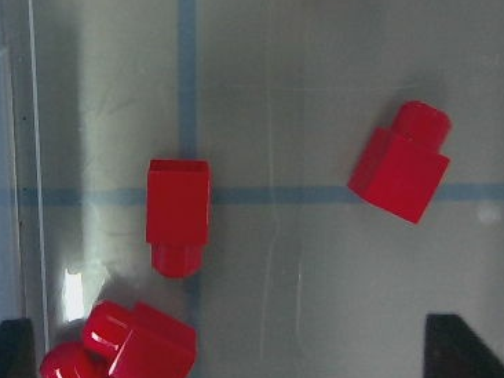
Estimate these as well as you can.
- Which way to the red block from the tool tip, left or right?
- The red block? left.
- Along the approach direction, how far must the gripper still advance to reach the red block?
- That'd be 15.6 centimetres.
